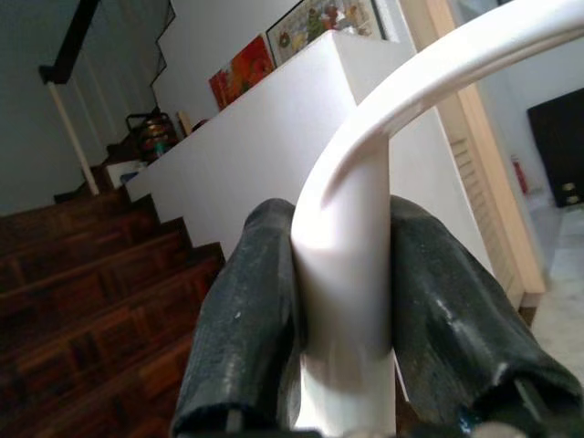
- How much distance separates the camera from the spot at pixel column 309, row 52 in cm? Roughly is fine.
- 93 cm
- 4 cm: is the spot at pixel column 385, row 292 farther than that from the camera? Reply YES or NO.
- YES
- What is the distance between the camera and the spot at pixel column 315, row 368 in cm? Roughly is fine.
- 8 cm
- What distance is the spot at pixel column 309, row 413 from the camera at in cm? Roughly is fine.
- 8 cm
- What is the depth value of the spot at pixel column 410, row 226 in cm? Roughly is fine.
- 7 cm
- Give the depth of the spot at pixel column 309, row 204 relative to the camera. (Unit: cm) Roughly is fine.
- 7 cm
- If you measured straight from the spot at pixel column 384, row 195 to the spot at pixel column 385, row 292 with a ruler, what would you get in cm? Roughly is fine.
- 2 cm
